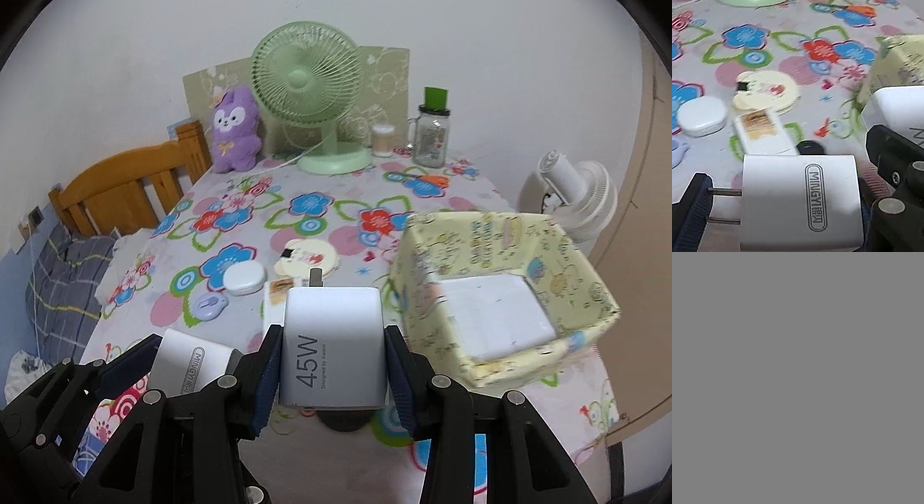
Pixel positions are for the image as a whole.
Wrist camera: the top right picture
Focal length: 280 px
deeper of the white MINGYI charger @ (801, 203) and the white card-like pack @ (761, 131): white card-like pack
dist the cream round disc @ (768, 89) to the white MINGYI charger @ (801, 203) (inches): 9.5
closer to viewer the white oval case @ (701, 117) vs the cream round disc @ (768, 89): white oval case
